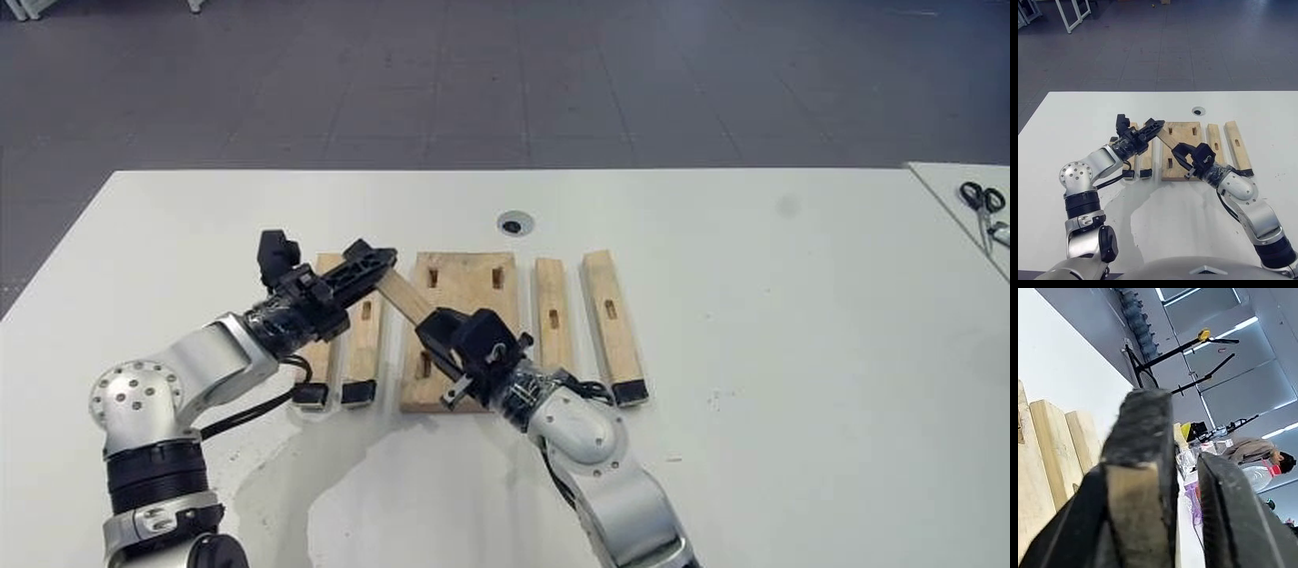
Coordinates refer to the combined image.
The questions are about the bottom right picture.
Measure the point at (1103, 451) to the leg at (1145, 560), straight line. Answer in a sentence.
The point at (1103, 451) and the leg at (1145, 560) are 3.1 cm apart.

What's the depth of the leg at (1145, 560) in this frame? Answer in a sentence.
In this image, the depth of the leg at (1145, 560) is roughly 6.9 cm.

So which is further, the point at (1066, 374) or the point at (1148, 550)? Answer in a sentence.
Of the point at (1066, 374) and the point at (1148, 550), the one sitting further away is the point at (1066, 374).

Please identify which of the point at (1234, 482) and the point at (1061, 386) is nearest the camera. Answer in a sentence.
For the point at (1234, 482) versus the point at (1061, 386), closer to the camera is the point at (1234, 482).

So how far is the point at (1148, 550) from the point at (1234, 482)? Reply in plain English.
Straight-line distance, the point at (1148, 550) to the point at (1234, 482): 2.8 cm.

